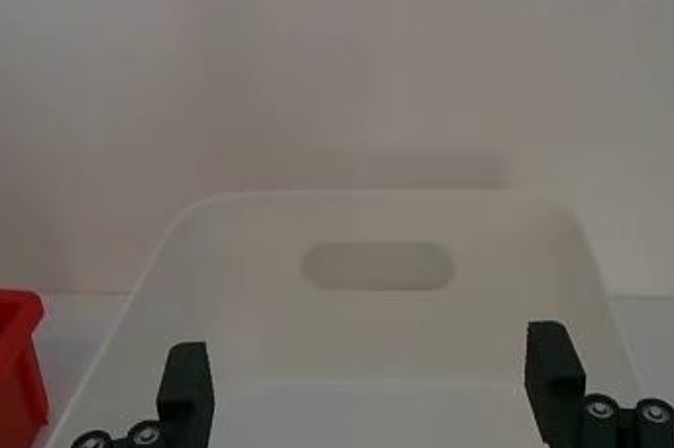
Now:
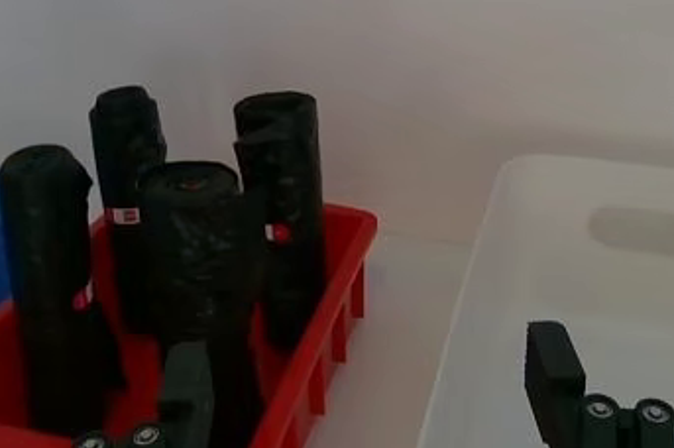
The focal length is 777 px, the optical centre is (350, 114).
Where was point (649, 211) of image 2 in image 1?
[369, 243]
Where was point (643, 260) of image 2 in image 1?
[373, 300]
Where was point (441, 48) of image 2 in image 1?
[118, 69]
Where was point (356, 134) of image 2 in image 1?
[43, 182]
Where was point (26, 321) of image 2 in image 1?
out of view
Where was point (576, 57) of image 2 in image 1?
[277, 64]
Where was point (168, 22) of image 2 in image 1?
out of view
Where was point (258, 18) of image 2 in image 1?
out of view
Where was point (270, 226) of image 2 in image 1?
out of view
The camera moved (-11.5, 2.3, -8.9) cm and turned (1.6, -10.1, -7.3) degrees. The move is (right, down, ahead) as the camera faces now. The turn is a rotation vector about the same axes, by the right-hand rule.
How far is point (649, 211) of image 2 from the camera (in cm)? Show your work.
Same point in image 1: (369, 243)
Lens distortion: small
Without the rotation = (369, 243) rotated by (-1.6, 10.1, 7.3) degrees = (490, 278)
Shift in x = 490 - 649 = -159 px
Pixels from centre = 490 - 350 = 140 px
Depth = (focal length · move right - pixels from centre · move ahead) / shift = (777 · (-11.5) - 140 · (-8.9)) / (-159) = (-8935.5 - (-1246)) / (-159) = -7689.5 / (-159) = 48.4 cm
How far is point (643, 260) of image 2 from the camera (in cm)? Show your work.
Same point in image 1: (373, 300)
Lens distortion: small
Without the rotation = (373, 300) rotated by (-1.6, 10.1, 7.3) degrees = (486, 337)
Shift in x = 486 - 643 = -157 px
Pixels from centre = 486 - 350 = 136 px
Depth = (focal length · move right - pixels from centre · move ahead) / shift = (777 · (-11.5) - 136 · (-8.9)) / (-157) = (-8935.5 - (-1210.4)) / (-157) = -7725.1 / (-157) = 49.2 cm
